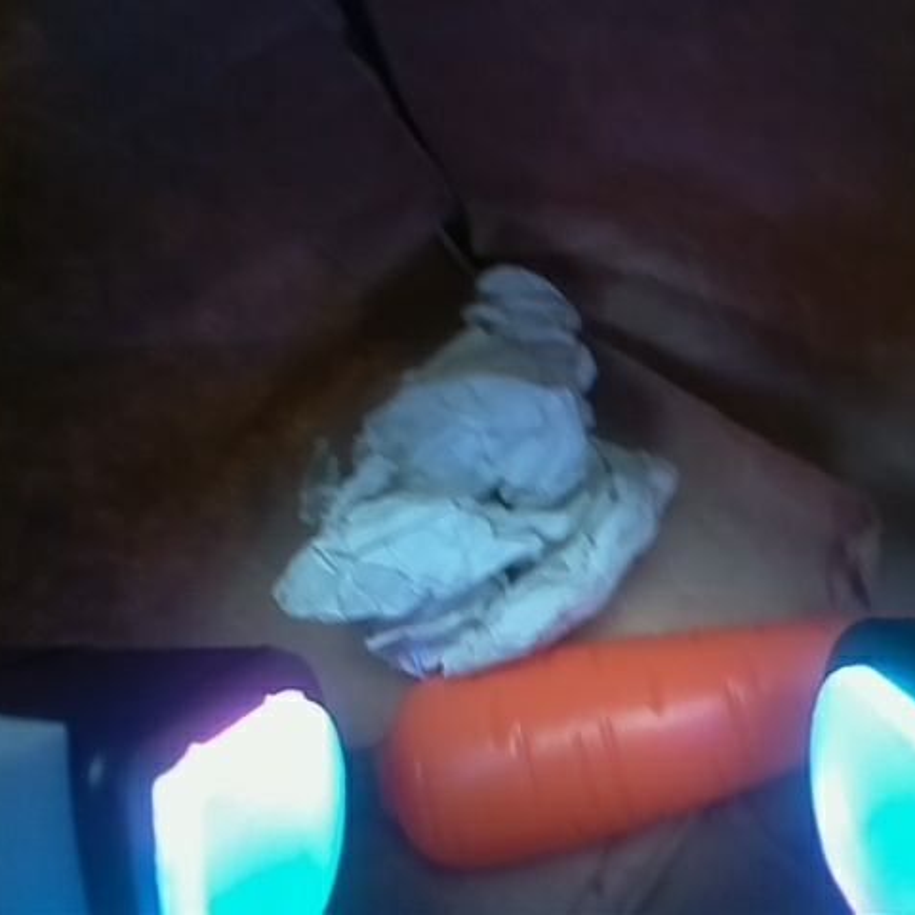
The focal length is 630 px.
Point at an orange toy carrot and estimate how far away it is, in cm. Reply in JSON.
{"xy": [563, 748], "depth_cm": 8.7}
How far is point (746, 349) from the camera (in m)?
0.122
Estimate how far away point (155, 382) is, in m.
0.107
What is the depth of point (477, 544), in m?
0.089
